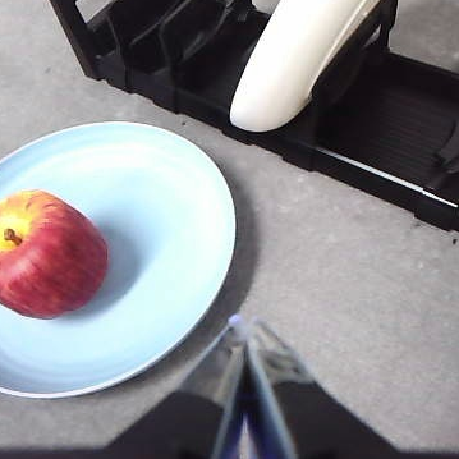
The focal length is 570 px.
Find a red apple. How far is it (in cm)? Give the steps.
Position in the image: (38, 252)
Opposite edges: (6, 305), (72, 207)
Apparent span = √((72 - 6)² + (305 - 207)²) = 118 px
Actual span ≈ 6.5 cm
Distance = focal length · actual span / apparent span = 570 · 6.5 / 118 = 31.4 cm
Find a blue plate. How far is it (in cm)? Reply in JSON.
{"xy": [148, 216], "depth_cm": 39.2}
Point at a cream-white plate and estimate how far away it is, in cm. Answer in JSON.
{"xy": [326, 12], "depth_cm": 26.6}
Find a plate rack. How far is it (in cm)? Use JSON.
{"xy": [390, 128], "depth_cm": 40.9}
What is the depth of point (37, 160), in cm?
41.5
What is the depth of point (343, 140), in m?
0.404
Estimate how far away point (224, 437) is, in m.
0.094
